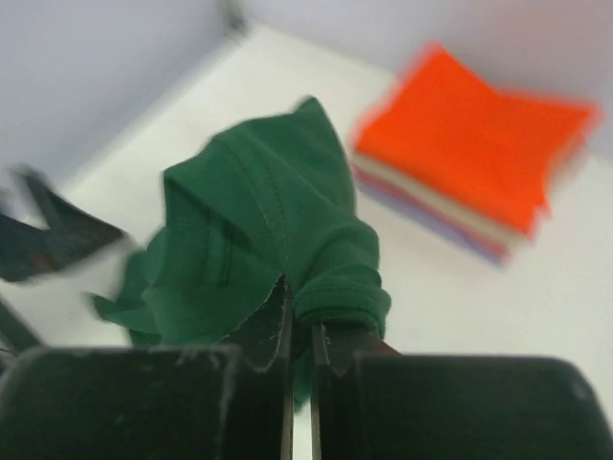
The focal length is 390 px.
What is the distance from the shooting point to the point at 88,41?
661 mm

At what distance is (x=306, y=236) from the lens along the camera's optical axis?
140 millimetres

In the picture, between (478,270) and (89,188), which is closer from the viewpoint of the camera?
(478,270)

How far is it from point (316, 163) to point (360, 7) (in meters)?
0.616

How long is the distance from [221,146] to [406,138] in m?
0.383

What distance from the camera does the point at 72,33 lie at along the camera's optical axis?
0.634 m

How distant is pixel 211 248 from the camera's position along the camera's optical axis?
6.86 inches

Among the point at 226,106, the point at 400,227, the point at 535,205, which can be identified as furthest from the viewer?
the point at 226,106

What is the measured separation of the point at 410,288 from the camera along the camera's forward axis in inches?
20.16

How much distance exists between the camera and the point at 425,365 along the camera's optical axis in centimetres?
3.3

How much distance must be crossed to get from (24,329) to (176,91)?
1.575 feet

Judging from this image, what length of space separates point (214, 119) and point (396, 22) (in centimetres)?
35.5

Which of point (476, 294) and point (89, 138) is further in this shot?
point (89, 138)

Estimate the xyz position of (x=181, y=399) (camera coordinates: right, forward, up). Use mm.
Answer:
(-10, 31, -14)

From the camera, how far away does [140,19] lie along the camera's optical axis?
714 millimetres

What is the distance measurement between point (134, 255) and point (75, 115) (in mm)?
335

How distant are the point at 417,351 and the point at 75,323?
46.3cm

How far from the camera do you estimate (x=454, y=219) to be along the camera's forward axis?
1.700ft

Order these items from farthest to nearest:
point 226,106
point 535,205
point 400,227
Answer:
1. point 226,106
2. point 400,227
3. point 535,205

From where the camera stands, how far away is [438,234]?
1.795ft

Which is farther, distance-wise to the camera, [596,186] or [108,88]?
[108,88]

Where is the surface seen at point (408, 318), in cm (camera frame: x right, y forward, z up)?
(13.1, 49.3, -11.3)

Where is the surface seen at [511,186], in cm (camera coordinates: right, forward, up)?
(23.9, 44.9, 5.1)
